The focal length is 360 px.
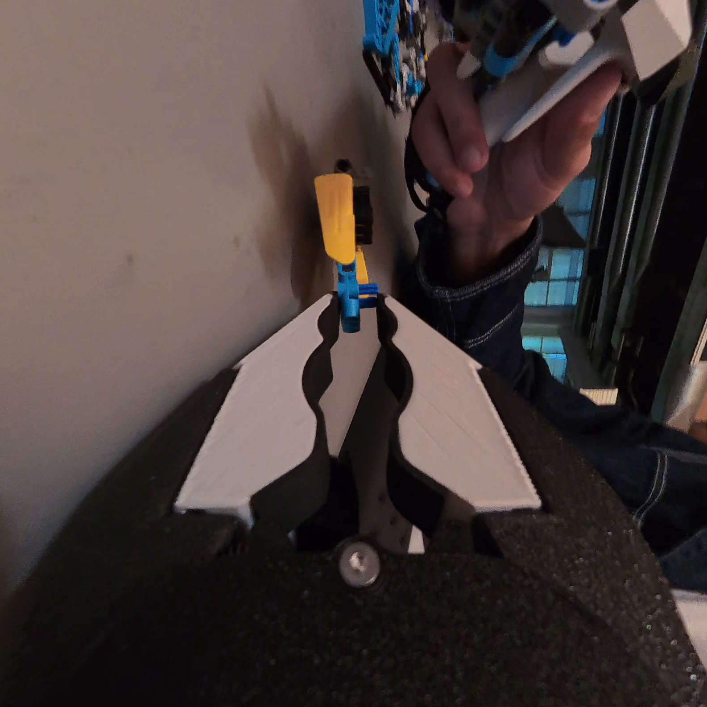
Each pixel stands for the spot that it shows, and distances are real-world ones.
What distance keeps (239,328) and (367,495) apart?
11.8cm

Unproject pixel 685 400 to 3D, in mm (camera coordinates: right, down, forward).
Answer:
(3354, 464, 3573)

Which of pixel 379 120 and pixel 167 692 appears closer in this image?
pixel 167 692

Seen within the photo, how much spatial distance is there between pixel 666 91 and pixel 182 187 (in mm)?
187

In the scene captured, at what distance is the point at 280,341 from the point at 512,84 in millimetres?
160

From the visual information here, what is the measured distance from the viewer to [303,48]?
0.476ft

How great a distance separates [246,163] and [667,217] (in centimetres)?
568.2

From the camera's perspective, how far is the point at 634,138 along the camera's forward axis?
14.724 feet

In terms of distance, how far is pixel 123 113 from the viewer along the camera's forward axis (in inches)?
3.04

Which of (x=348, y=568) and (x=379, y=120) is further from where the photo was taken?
(x=379, y=120)

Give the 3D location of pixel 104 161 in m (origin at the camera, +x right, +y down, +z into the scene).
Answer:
(-0.052, -0.040, 0.074)

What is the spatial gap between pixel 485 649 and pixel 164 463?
6.1 cm

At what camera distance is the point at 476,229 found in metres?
0.25

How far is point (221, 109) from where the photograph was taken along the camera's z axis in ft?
0.34

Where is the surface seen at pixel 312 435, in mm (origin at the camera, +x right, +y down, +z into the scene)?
(-9, 17, 77)

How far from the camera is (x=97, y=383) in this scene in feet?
0.25

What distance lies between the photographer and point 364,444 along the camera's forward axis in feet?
0.69

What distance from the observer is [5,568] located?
6.6cm

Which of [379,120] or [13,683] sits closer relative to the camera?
[13,683]

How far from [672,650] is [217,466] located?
0.242ft

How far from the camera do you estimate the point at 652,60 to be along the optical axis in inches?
4.17
